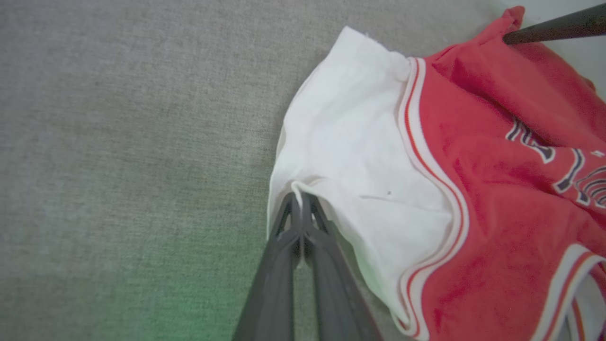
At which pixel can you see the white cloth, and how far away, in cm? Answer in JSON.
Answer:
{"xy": [360, 166], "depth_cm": 13.0}

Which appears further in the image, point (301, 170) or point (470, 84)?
point (470, 84)

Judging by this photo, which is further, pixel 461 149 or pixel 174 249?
pixel 461 149

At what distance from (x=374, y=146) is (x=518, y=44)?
0.643 ft

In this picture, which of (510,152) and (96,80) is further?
(510,152)

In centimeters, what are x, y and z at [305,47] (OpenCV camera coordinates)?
(0.3, -7.5, 14.9)

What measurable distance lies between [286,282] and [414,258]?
8.5 centimetres

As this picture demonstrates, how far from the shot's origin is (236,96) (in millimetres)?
125

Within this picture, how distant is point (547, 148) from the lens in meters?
0.16

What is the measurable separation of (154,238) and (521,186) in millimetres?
215

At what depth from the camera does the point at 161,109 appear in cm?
11.3

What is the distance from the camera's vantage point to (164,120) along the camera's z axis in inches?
4.41

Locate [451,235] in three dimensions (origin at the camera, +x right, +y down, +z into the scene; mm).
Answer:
(82, 39, 125)

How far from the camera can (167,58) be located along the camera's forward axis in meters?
0.12

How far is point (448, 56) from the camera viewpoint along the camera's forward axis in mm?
160

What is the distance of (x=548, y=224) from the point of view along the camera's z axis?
0.14m

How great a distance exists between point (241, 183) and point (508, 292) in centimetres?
16.7

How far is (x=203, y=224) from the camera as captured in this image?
0.10 metres
